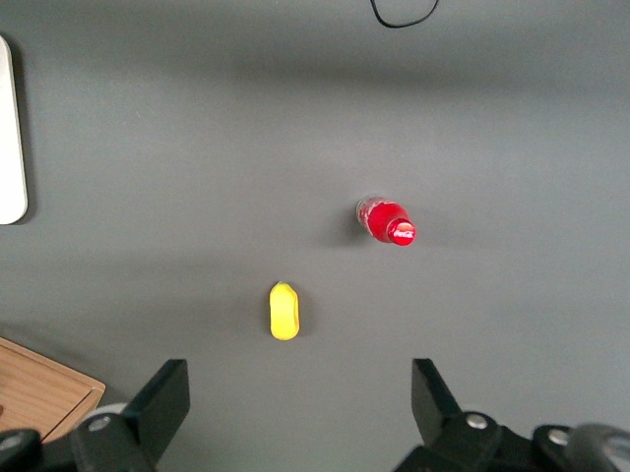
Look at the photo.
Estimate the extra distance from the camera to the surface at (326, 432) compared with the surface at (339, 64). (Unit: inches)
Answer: 4.2 in
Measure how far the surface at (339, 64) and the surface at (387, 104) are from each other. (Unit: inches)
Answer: 3.5 in
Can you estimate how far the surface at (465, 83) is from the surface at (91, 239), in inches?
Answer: 23.5 in
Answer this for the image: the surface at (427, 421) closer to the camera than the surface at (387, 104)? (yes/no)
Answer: yes
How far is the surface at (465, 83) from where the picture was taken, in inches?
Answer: 22.5 in
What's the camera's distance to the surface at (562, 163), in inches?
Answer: 23.6 in
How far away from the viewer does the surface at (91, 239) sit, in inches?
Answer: 23.0 in
